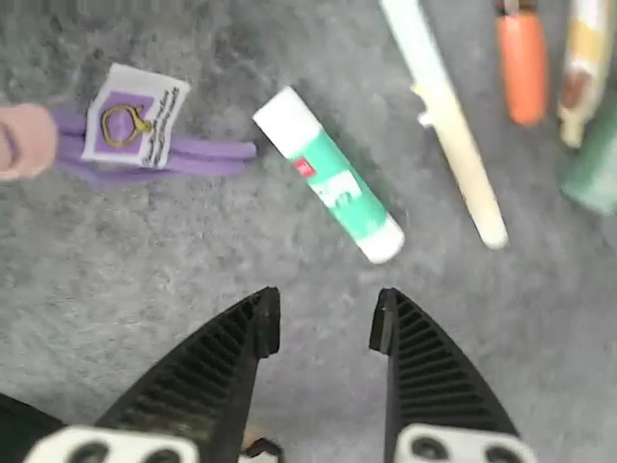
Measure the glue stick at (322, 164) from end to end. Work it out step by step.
Real size: about 8.5 cm
Edges: (270, 100), (396, 253)
Size in pixels = sqrt((396 - 270)^2 + (253 - 100)^2) = 198 px
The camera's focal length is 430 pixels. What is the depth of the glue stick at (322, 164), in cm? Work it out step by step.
Depth = focal length * real size / size in pixels = 430 * 8.5 / 198 = 18.5 cm
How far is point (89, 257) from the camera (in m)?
0.21
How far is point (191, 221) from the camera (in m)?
0.21
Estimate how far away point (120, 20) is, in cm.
17.8
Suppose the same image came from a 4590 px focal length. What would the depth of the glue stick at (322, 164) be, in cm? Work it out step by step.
Depth = focal length * real size / size in pixels = 4590 * 8.5 / 198 = 197.0 cm
